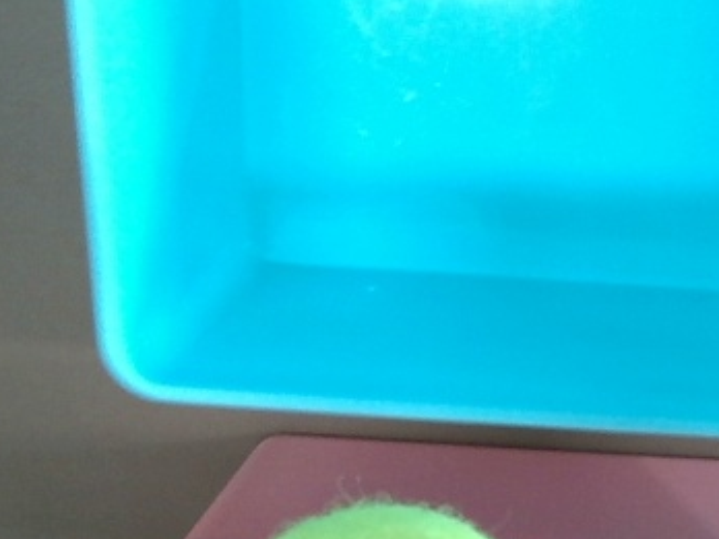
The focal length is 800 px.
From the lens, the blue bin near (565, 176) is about 27 centimeters away.
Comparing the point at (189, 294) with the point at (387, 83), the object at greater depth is the point at (387, 83).
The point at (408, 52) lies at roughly 27 centimeters from the camera.
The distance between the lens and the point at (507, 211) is 28 centimeters.
